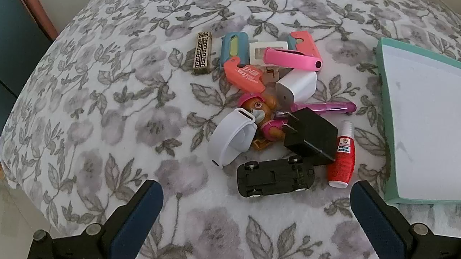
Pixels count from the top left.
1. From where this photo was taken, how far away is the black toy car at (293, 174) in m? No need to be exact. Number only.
0.21
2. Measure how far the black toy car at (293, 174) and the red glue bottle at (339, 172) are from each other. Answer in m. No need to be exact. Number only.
0.05
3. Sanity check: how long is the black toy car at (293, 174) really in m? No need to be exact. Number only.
0.07
